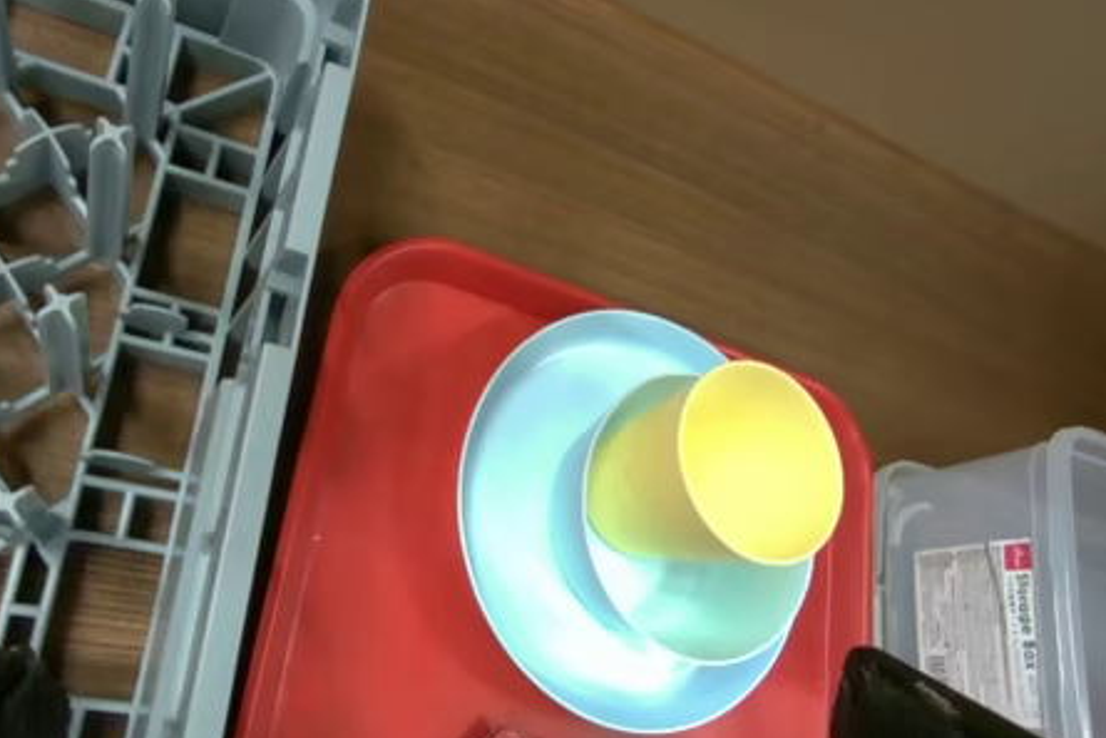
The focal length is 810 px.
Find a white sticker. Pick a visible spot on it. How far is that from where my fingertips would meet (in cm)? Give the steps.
Where the fingertips would meet: at (442, 689), depth: about 9.5 cm
White sticker: at (975, 577), depth: about 37.3 cm
Forward = object depth - fingertip depth = 37.3 - 9.5 = 27.8 cm
Right of the fingertips: about 24.6 cm
Down from the fingertips: about 4.7 cm
Total distance = sqrt(forward^2 + right^2 + down^2) = sqrt(27.8^2 + 24.6^2 + 4.7^2) = 37.4 cm
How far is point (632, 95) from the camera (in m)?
0.44
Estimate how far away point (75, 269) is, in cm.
29.2
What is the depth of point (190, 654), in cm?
20.8
